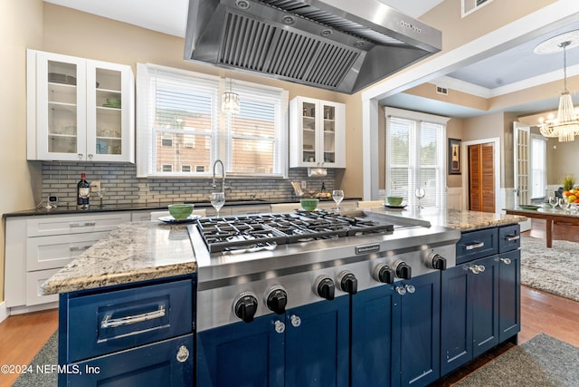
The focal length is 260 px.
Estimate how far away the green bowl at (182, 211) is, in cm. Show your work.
Endpoints: (168, 209), (193, 208)
True size ≈ 16.1 cm
Apparent size = √((193 - 168)² + (209 - 208)²) = 25 px
Depth = focal length × true size / apparent size = 260 × 16.1 / 25 = 167.4 cm
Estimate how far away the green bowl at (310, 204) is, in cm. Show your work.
Endpoints: (299, 202), (318, 202)
True size ≈ 14.9 cm
Apparent size = 318 - 299 = 19 px
Depth = focal length × true size / apparent size = 260 × 14.9 / 19 = 203.9 cm
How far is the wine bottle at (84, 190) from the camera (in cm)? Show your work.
Endpoints: (84, 172), (82, 208)
True size ≈ 39.8 cm
Apparent size = √((84 - 82)² + (208 - 172)²) = 36 px
Depth = focal length × true size / apparent size = 260 × 39.8 / 36 = 287.4 cm
